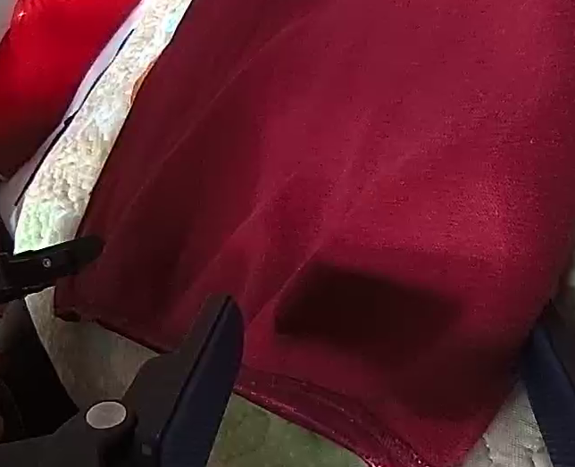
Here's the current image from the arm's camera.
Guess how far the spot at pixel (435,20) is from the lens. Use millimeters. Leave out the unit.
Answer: 170
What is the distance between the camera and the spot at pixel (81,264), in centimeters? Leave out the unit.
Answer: 30.2
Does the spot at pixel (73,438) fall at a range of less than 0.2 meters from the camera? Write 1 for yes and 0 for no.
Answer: 1
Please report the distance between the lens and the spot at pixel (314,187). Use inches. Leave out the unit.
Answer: 7.3
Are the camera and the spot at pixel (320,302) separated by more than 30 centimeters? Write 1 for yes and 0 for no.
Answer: 0
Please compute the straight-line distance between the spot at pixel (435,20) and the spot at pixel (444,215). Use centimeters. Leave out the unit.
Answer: 7.9
